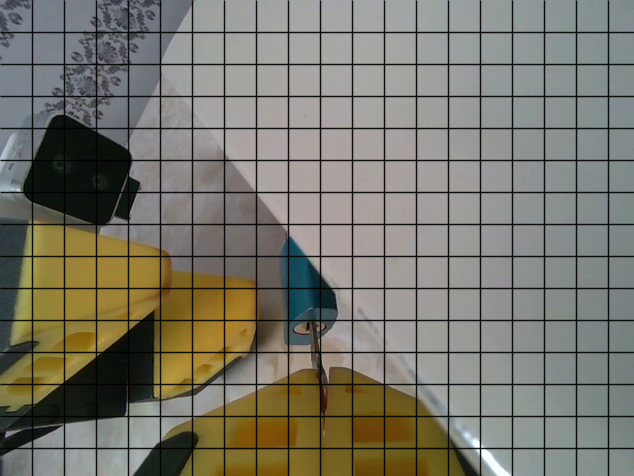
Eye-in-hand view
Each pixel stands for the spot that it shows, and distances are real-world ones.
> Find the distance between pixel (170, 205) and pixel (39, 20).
~16.6 inches
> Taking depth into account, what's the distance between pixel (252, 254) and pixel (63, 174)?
~3.8 inches
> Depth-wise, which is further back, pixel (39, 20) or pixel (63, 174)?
pixel (39, 20)
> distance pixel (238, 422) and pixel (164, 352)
~4.3 inches
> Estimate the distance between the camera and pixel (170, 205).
~13.4 inches
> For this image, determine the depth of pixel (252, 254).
~8.6 inches
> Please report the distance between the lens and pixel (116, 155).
~7.6 inches
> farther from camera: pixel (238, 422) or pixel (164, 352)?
pixel (164, 352)
